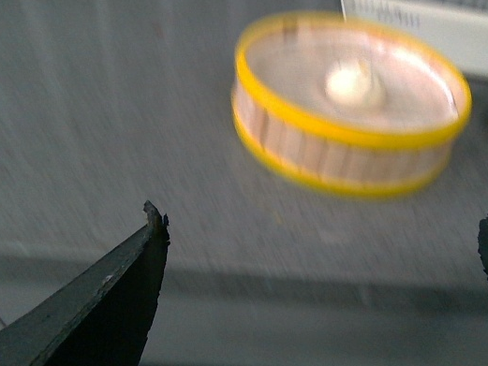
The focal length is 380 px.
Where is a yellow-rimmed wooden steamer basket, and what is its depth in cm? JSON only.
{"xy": [347, 106], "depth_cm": 34.5}
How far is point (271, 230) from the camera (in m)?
0.263
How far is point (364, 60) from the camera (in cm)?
42.1
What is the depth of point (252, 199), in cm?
28.2
